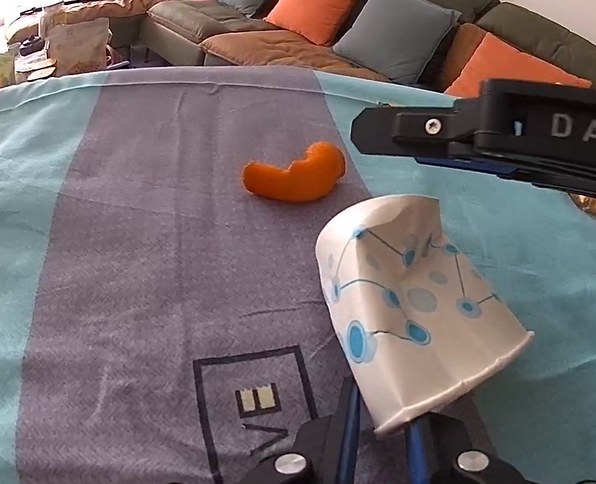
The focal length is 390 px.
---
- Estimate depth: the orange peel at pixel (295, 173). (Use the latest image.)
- 7.4 inches.
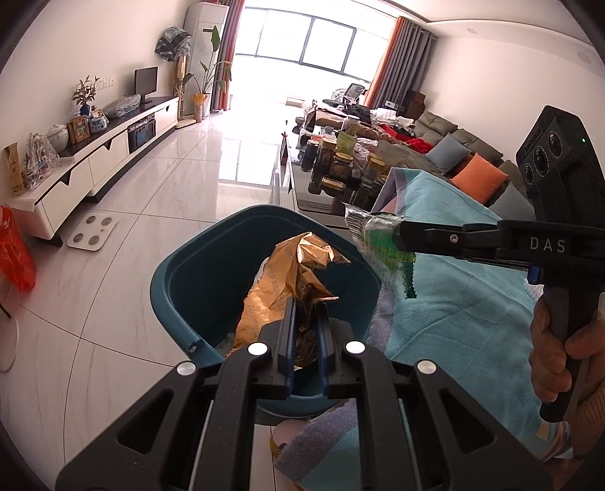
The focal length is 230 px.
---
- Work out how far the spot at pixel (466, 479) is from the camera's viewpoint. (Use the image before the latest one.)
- 2.4 inches.
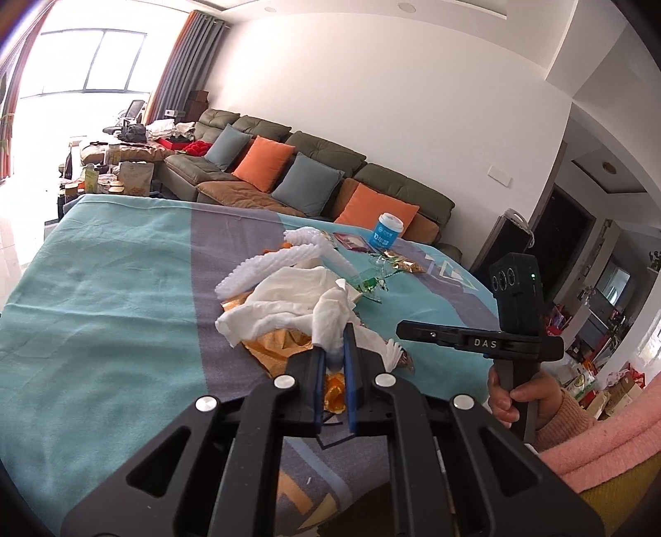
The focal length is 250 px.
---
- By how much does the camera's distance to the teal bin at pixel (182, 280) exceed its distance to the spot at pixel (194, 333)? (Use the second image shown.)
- 2.1 inches.
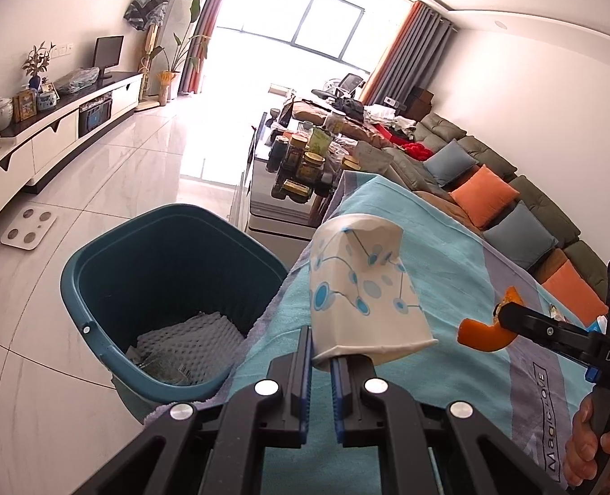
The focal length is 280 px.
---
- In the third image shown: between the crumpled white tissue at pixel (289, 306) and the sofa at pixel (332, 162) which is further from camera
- The sofa.
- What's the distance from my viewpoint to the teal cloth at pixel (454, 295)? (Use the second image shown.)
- 6.4 inches.
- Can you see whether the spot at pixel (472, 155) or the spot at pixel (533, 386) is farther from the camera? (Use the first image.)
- The spot at pixel (533, 386).
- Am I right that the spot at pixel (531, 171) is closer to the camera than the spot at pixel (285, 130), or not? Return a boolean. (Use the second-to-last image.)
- True
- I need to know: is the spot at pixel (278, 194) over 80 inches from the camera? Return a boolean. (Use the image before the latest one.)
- False
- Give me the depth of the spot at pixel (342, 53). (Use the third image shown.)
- 67.9 inches.
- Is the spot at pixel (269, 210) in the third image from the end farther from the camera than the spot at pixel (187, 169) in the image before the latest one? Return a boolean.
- False
